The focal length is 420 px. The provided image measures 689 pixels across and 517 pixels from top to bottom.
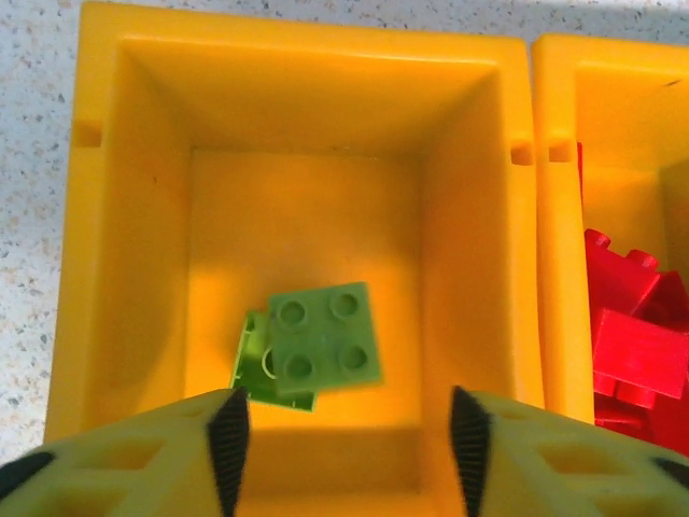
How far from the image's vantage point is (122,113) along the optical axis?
10.7 centimetres

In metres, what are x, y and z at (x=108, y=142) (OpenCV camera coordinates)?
(-0.057, -0.028, 0.101)

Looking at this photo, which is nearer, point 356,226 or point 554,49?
point 554,49

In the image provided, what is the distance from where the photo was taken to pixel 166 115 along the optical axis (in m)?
0.14

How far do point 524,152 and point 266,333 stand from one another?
0.10m

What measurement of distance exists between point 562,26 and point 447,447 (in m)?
0.21

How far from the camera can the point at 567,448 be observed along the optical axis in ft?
0.23

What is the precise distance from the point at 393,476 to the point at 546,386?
0.09 m

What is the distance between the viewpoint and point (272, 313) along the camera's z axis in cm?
13.7

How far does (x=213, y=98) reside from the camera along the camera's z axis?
136mm

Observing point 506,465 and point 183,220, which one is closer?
point 506,465

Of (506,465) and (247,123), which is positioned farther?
(247,123)

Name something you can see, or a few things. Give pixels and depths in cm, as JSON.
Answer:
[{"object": "glossy orange-yellow bin", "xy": [118, 215], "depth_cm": 10.6}]

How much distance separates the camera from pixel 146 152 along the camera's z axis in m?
0.12

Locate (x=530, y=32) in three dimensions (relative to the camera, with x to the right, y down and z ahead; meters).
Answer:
(0.093, -0.113, 0.208)

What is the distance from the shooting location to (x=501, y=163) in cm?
11.5

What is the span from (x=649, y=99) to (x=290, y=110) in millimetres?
118

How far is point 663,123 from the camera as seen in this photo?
0.15 m
